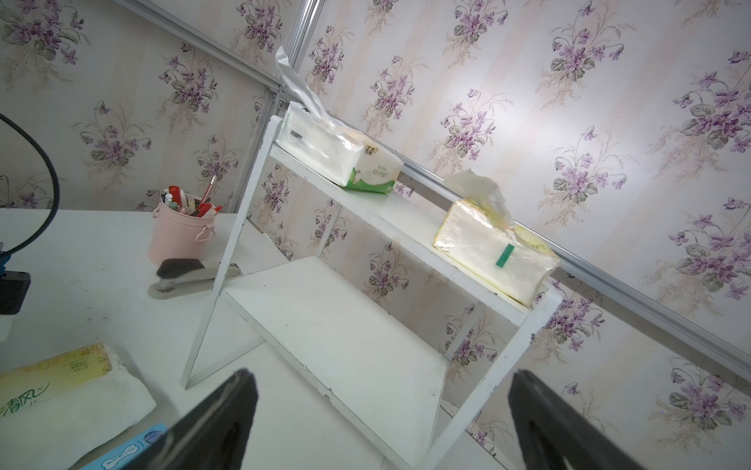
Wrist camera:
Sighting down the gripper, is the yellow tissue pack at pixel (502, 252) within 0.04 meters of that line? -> nope
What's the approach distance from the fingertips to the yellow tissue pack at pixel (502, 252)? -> 12 centimeters
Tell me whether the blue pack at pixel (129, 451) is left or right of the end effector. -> left
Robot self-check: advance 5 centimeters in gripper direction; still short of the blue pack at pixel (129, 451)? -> yep
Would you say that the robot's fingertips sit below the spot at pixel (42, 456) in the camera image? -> nope
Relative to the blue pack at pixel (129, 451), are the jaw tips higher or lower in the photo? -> higher
